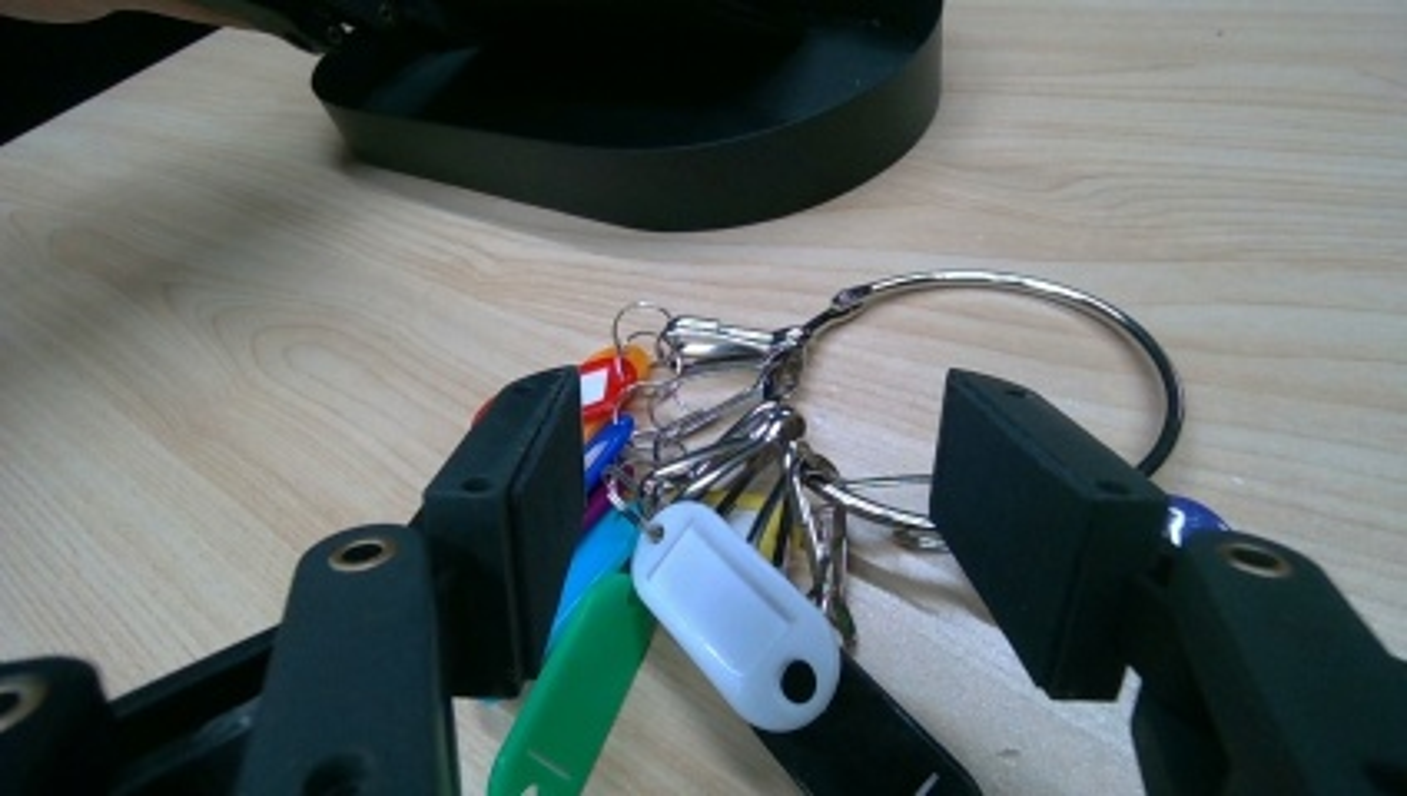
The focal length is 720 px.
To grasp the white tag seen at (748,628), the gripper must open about 2.0 cm.
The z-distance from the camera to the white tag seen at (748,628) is 12.1 cm.
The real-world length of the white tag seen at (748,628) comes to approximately 4.2 cm.
